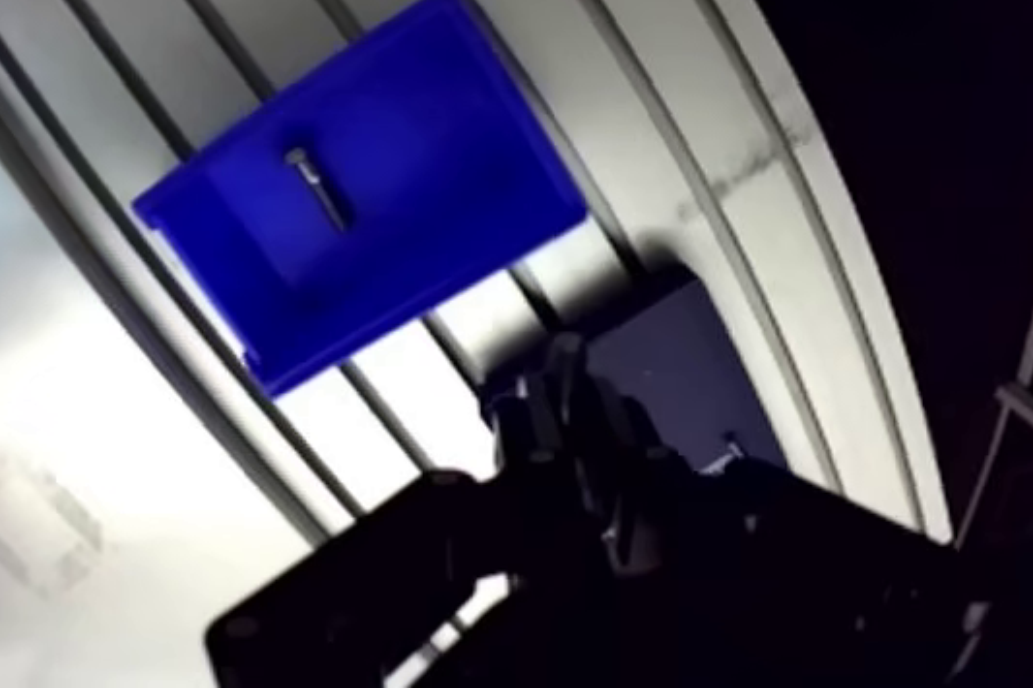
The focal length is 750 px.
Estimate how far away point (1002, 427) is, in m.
1.485
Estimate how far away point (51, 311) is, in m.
0.356
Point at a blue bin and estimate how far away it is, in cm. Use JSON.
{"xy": [409, 123], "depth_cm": 33.3}
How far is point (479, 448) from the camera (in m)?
0.398
